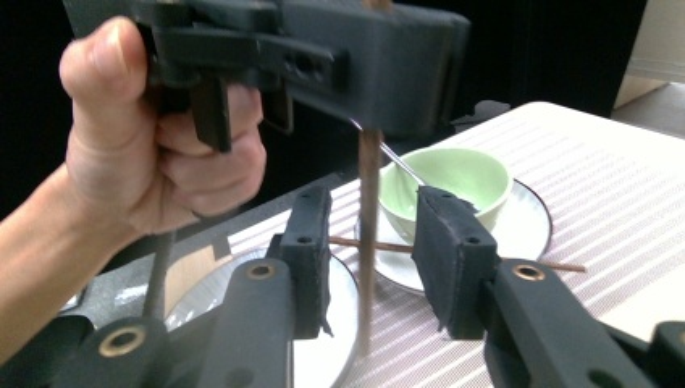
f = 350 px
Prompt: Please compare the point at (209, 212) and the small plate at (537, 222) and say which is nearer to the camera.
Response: point at (209, 212)

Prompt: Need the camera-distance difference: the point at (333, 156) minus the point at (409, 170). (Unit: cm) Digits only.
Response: 109.6

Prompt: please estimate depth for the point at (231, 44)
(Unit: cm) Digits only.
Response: 8.3

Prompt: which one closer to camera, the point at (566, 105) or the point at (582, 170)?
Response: point at (582, 170)

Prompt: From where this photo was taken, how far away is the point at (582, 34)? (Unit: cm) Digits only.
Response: 118.2

